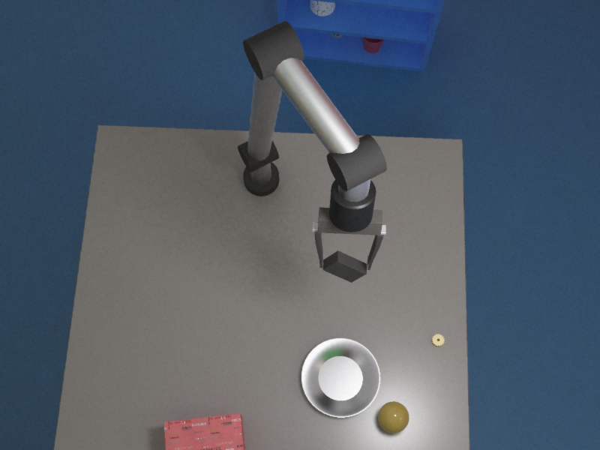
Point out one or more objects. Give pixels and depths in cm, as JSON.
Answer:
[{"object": "plate", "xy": [340, 377], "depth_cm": 183.7}, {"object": "ball", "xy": [393, 417], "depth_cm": 174.8}]

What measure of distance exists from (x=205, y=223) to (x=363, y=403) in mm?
556

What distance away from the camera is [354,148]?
4.143 feet

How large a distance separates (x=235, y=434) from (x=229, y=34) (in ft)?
5.506

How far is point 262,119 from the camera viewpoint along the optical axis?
1.519 m

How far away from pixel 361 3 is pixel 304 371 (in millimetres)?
1282

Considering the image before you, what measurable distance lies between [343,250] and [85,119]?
132.4 cm

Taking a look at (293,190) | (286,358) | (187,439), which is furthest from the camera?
(293,190)

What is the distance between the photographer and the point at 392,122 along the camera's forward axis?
286.2 centimetres

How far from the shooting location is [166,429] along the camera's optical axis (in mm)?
1741

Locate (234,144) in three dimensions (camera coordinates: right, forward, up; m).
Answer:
(-0.161, 2.029, 0.198)

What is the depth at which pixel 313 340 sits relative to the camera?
1869 mm

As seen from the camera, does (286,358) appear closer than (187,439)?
No

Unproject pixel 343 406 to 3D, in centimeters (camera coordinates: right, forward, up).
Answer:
(9.6, 181.1, -39.6)

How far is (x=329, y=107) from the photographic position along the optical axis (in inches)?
49.41

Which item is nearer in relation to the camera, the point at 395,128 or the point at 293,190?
the point at 293,190

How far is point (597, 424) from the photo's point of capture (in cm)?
252.5

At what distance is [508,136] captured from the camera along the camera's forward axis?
111.94 inches
